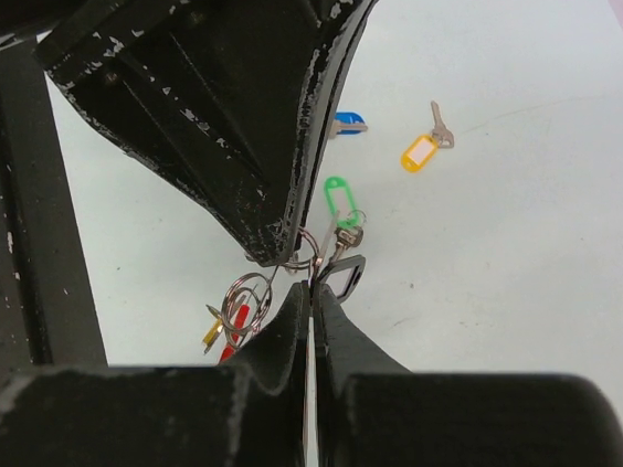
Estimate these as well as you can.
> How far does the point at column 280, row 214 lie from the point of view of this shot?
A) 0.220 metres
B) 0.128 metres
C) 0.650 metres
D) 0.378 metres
B
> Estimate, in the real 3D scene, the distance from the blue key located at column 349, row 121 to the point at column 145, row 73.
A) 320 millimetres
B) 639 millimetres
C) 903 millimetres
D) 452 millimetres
A
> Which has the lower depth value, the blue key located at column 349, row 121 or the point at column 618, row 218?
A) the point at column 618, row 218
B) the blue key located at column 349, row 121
B
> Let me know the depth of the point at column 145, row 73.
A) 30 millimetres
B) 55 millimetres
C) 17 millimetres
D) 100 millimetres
D
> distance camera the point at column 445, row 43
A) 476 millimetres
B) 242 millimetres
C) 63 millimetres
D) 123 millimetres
A
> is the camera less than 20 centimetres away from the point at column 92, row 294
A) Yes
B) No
B
